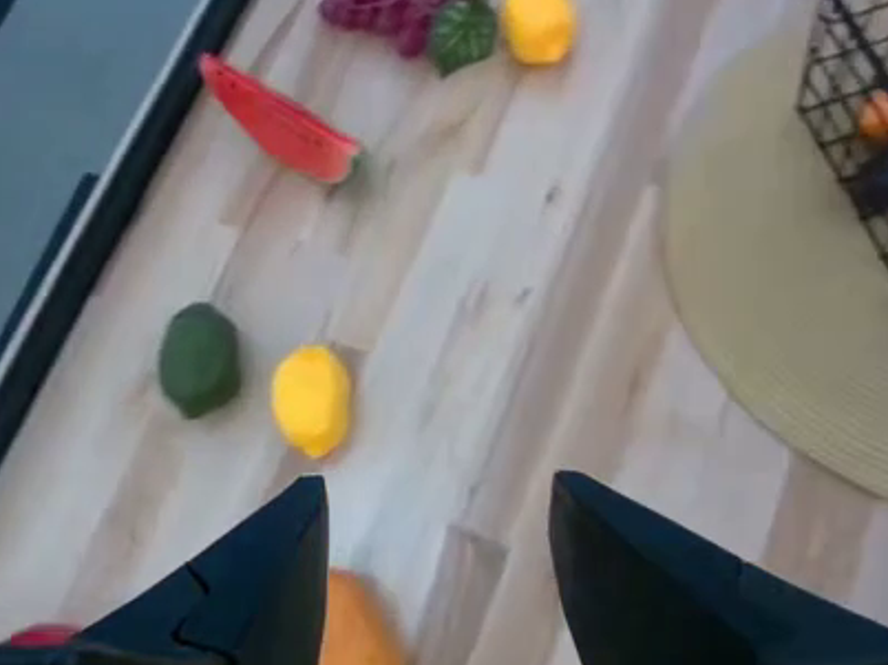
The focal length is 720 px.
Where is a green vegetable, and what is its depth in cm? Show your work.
Pixel: (199, 365)
Opposite edges: (199, 303), (199, 416)
Size in pixels = 416 - 303 = 113 px
Real size: about 7.5 cm
Depth = focal length * real size / size in pixels = 720 * 7.5 / 113 = 47.8 cm
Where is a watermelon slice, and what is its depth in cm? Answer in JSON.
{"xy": [288, 131], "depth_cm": 49.8}
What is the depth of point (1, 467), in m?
0.522
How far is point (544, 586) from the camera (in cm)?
42.3
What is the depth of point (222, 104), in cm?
57.8
